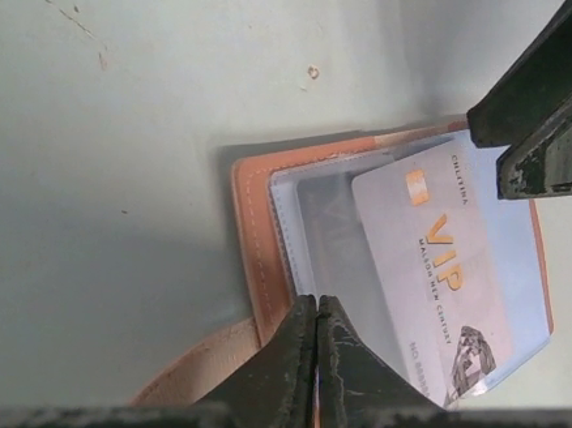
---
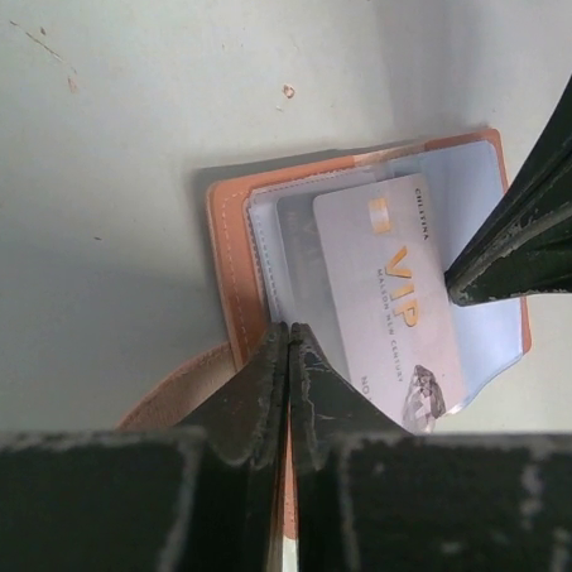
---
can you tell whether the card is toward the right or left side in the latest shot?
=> right
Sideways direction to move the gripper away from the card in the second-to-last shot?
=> left
